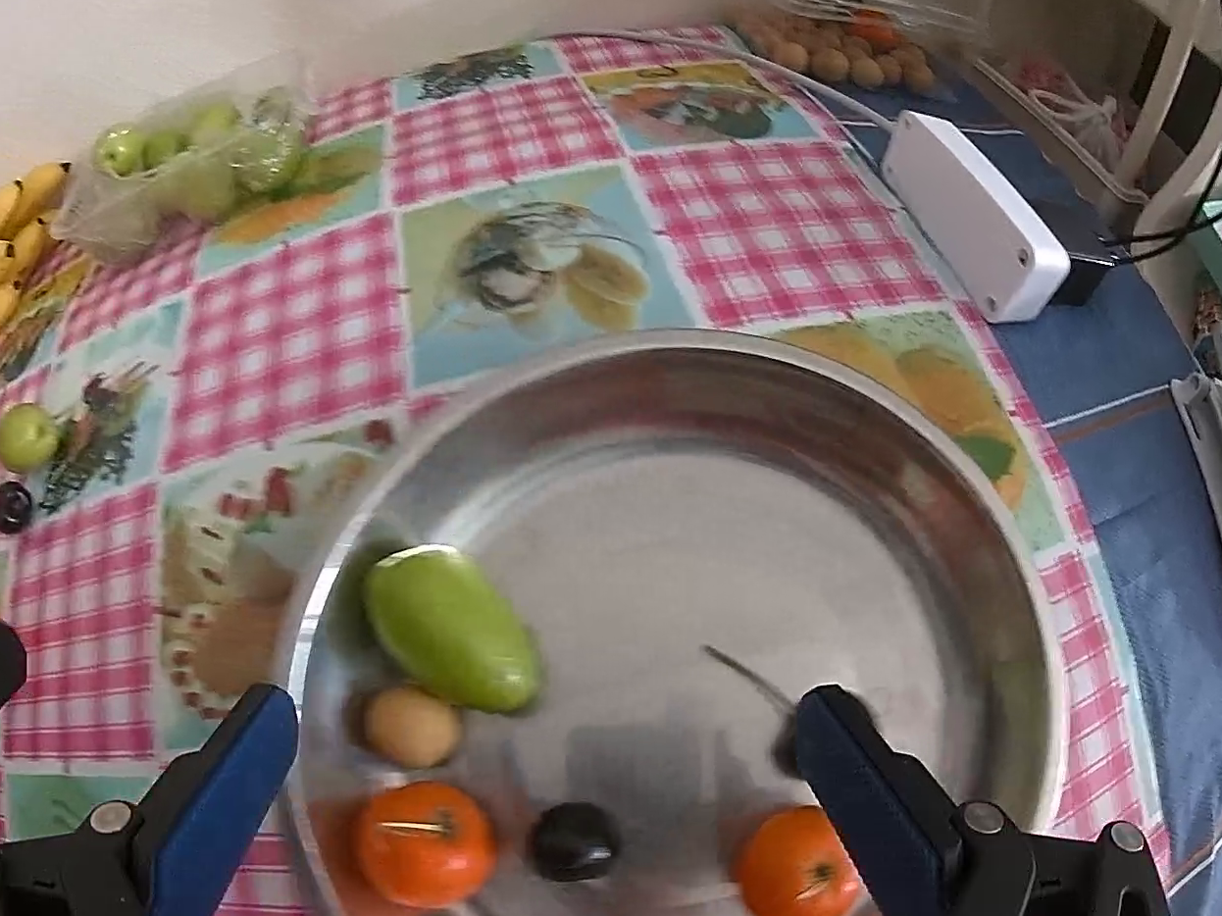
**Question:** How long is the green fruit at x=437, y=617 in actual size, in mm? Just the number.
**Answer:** 57

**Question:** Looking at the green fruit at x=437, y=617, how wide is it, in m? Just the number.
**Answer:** 0.034

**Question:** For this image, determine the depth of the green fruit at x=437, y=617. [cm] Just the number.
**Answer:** 16.0

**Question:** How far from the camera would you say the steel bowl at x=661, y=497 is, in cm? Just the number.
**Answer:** 19.7

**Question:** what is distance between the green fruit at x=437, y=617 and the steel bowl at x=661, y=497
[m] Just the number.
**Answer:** 0.084

